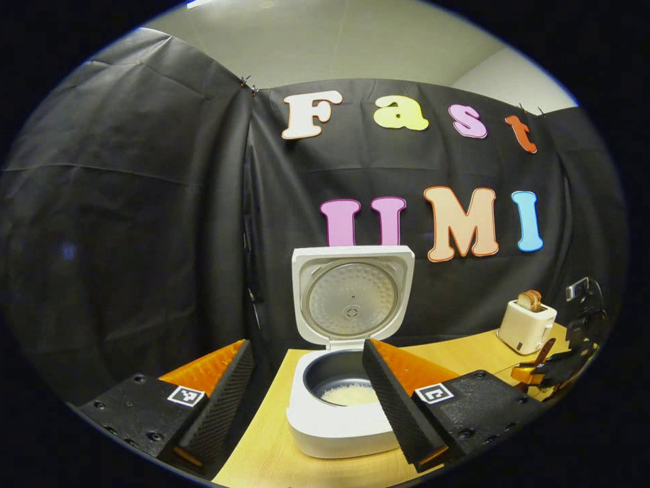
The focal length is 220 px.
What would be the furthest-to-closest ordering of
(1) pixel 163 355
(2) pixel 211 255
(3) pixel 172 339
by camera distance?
(2) pixel 211 255
(3) pixel 172 339
(1) pixel 163 355

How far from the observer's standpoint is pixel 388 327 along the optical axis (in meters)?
0.42

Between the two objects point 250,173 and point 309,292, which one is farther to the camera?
point 250,173

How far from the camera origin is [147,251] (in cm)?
36.5

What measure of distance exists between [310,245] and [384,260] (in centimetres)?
47.7

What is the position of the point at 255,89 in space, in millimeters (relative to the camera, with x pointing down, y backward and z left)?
(-994, -876, 361)

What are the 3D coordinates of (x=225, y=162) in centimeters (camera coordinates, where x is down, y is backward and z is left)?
(-34.8, -68.9, 36.1)

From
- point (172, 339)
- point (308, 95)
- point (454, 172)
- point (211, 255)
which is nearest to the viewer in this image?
point (172, 339)

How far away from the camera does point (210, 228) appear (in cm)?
62.2

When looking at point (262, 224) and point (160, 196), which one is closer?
point (160, 196)

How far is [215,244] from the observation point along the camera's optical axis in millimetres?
638

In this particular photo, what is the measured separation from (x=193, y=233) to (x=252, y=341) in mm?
537

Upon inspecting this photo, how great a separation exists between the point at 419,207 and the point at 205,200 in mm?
748

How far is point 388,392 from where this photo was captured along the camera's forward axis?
0.272ft

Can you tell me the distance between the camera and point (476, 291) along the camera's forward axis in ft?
2.34

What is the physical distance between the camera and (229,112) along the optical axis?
27.42 inches

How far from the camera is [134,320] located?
29.9 centimetres

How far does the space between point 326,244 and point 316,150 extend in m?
0.45

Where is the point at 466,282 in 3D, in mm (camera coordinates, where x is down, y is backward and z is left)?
(172, -722, -570)

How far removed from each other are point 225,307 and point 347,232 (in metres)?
0.54

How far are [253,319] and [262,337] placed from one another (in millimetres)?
112

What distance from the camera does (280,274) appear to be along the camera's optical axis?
80.0cm

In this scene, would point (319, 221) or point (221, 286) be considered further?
point (319, 221)
